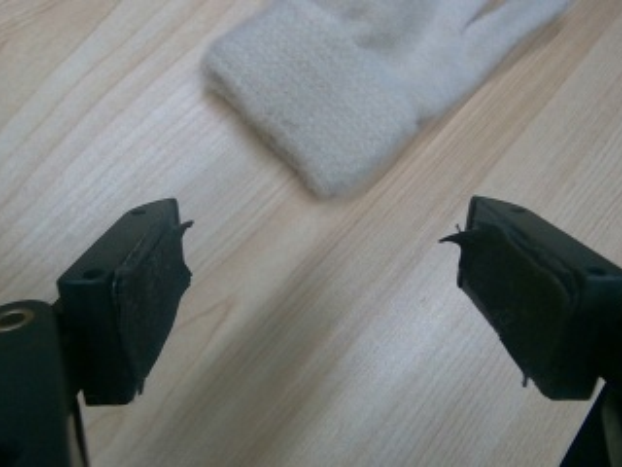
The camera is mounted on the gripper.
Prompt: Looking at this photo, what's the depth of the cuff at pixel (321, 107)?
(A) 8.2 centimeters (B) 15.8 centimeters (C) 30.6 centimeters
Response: (B)

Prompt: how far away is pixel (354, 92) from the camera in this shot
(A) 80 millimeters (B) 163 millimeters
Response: (B)

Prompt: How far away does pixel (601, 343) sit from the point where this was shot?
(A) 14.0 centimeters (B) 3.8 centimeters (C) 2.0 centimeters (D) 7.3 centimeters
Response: (D)

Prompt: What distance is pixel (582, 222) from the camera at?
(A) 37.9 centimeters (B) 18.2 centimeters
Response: (B)

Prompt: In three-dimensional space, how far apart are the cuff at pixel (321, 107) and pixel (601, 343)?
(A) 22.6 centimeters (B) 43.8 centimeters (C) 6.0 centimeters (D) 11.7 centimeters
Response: (D)

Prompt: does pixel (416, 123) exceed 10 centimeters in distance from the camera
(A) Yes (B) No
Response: (A)

